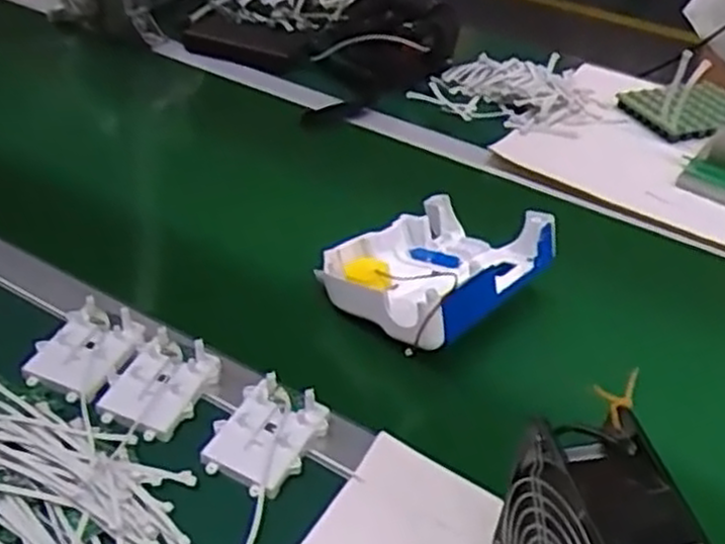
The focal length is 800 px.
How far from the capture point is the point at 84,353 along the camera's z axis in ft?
1.989

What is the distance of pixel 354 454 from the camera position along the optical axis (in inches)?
22.54

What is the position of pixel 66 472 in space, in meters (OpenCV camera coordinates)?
(-0.194, 0.132, 0.517)

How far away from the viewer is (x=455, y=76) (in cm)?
103.6

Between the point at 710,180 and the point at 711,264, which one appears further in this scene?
the point at 710,180

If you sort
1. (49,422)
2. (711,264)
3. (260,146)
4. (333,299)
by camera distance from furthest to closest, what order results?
1. (260,146)
2. (711,264)
3. (333,299)
4. (49,422)

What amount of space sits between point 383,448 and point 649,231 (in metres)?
0.415

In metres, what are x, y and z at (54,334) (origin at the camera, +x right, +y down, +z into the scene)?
(-0.238, 0.048, 0.608)

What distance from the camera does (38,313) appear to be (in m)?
0.638

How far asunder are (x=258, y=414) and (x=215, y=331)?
224 mm

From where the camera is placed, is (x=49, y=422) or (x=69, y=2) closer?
(x=49, y=422)

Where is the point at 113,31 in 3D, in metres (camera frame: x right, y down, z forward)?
(-0.330, -0.318, 1.048)

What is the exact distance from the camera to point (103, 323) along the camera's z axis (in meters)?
0.624

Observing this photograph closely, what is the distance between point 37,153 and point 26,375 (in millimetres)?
566

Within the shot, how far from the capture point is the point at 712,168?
903 millimetres

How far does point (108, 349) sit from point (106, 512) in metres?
0.146

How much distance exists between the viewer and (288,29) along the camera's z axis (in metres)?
1.072

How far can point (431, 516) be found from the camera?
1.762ft

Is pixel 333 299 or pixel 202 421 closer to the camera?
pixel 202 421

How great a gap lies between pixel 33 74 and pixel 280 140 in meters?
0.385

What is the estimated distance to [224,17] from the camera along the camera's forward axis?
109.7 cm

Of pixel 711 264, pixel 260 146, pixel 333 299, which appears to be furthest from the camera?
pixel 260 146

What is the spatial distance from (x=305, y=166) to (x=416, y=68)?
0.188 metres
